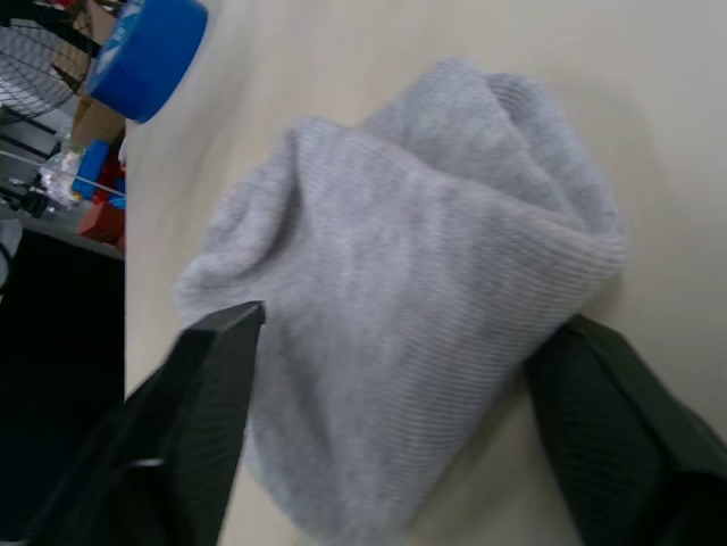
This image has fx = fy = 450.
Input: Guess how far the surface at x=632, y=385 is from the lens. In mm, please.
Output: 63
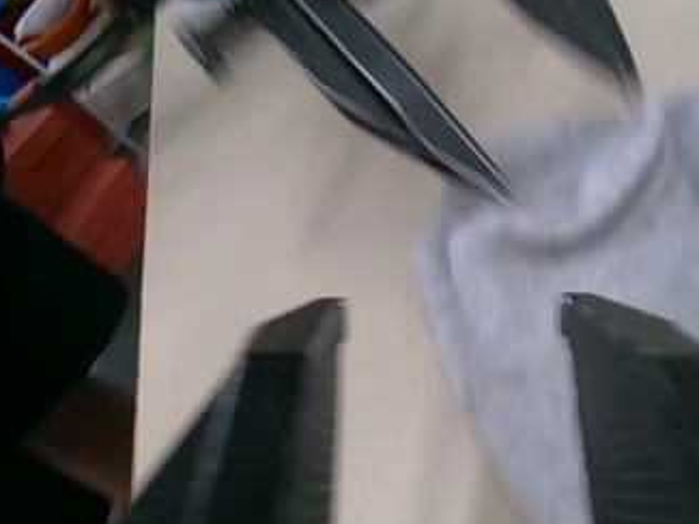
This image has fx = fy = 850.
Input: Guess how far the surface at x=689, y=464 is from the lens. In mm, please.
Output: 66
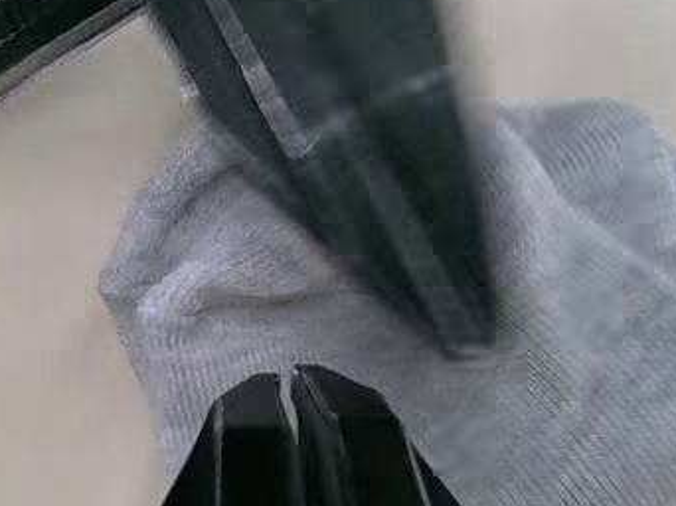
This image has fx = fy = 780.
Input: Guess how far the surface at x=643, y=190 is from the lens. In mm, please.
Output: 140
